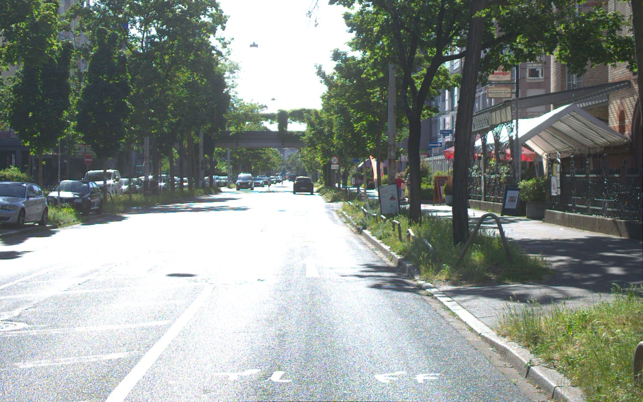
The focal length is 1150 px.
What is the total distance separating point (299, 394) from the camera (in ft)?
27.1

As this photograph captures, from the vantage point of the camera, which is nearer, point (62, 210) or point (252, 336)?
point (252, 336)

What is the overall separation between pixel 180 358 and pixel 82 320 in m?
2.78

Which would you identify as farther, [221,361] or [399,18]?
[399,18]

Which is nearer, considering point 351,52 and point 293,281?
point 293,281

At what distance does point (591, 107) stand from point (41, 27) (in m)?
21.9

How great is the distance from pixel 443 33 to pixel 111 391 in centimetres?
2379

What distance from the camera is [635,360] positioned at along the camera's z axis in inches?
320

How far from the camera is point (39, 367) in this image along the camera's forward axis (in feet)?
30.3

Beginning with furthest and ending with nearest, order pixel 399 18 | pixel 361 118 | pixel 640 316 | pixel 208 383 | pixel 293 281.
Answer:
pixel 361 118, pixel 399 18, pixel 293 281, pixel 640 316, pixel 208 383

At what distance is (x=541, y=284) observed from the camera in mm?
16390

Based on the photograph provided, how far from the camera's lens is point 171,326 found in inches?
469

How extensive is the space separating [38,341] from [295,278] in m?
7.81

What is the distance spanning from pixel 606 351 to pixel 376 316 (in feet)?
16.6

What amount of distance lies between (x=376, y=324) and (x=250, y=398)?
4599 mm

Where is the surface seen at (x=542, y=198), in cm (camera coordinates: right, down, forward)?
(667, 4, 3435)

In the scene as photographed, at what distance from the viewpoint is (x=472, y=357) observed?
1004 cm

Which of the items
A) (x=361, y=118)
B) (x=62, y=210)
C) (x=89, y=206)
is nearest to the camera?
(x=62, y=210)

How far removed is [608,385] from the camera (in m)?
7.77

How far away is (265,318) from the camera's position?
12.7 m

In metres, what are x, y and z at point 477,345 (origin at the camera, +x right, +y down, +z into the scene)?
(1.49, 1.39, 10.84)

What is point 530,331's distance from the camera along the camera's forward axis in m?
10.6

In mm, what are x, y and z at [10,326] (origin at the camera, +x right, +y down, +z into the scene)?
(-3155, 1318, 11724)
